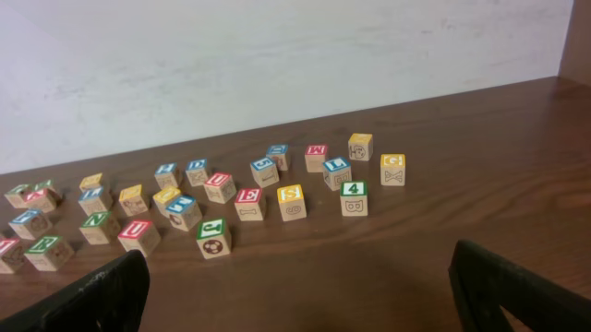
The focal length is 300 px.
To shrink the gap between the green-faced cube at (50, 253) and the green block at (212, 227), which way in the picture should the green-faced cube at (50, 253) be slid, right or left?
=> right
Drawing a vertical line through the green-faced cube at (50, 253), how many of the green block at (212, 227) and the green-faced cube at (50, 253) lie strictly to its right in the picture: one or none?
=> one
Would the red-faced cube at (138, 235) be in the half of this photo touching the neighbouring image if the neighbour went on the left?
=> yes
